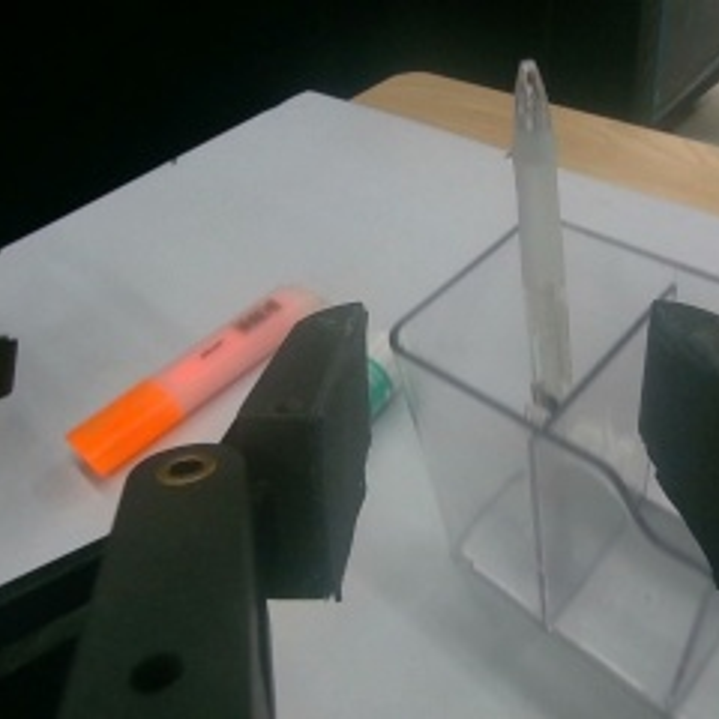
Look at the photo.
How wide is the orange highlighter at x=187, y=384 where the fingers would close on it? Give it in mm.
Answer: Around 24 millimeters
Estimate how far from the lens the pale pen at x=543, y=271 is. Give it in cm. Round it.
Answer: Around 17 centimeters
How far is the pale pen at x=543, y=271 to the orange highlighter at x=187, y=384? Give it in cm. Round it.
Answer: Around 17 centimeters
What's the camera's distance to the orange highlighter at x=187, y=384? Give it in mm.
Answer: Around 274 millimeters
